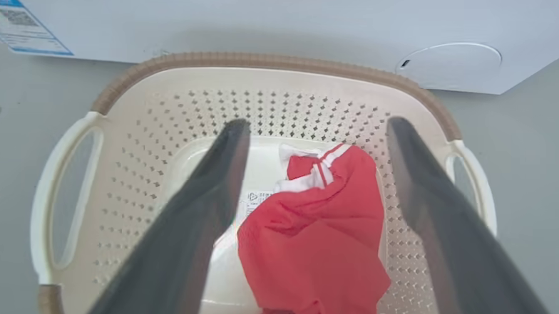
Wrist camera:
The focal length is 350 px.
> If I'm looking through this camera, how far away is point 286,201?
14.9 in
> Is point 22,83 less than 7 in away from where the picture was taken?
no
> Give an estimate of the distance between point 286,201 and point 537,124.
15.3 in
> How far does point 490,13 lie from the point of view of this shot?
10.9 in
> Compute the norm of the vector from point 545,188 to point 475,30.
11.0 in
